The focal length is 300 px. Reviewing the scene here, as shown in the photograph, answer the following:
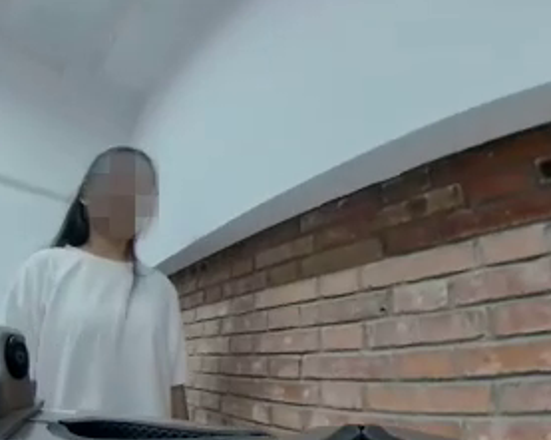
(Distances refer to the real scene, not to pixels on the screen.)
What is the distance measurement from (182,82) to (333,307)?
1514 mm

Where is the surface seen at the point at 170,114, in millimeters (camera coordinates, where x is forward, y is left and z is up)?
(1567, 545, 535)

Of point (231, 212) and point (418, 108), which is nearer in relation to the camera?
point (418, 108)

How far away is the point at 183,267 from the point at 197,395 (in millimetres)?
452

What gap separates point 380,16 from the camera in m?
0.571

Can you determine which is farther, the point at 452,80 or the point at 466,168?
the point at 466,168

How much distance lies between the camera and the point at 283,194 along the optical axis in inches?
24.15

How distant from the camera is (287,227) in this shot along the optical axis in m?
0.784

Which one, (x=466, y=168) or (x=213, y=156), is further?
(x=213, y=156)

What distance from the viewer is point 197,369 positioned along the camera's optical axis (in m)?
0.941

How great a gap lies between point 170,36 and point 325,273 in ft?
6.841

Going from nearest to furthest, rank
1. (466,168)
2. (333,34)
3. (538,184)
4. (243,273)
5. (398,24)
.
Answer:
(538,184), (466,168), (398,24), (333,34), (243,273)

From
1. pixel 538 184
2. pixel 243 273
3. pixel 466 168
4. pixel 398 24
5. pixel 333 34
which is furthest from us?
pixel 243 273

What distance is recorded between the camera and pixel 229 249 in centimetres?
97.4

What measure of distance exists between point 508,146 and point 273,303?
2.031ft

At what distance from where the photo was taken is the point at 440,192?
19.03 inches

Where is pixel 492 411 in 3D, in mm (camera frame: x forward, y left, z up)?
(296, -295, -271)

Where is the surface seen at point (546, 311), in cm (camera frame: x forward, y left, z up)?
(28.9, -36.5, -11.8)

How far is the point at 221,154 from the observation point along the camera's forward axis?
2.933 ft

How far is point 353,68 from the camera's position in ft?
1.885

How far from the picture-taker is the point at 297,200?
2.098 feet

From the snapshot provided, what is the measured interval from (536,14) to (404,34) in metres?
0.237

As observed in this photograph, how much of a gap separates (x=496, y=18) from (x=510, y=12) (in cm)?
2.5
